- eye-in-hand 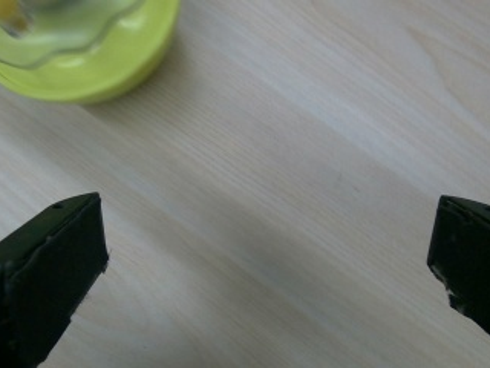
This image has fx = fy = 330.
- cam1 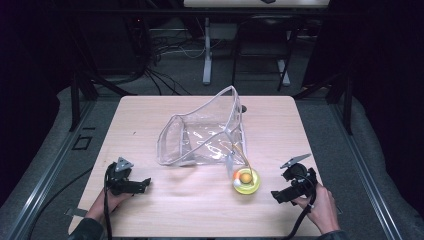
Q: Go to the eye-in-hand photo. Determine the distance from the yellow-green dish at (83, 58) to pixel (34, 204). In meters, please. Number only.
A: 0.076
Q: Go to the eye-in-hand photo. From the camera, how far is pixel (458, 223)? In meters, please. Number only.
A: 0.080
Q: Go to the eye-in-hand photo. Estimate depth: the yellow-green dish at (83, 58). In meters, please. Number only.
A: 0.161
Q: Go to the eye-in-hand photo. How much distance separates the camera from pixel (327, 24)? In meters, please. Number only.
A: 0.175
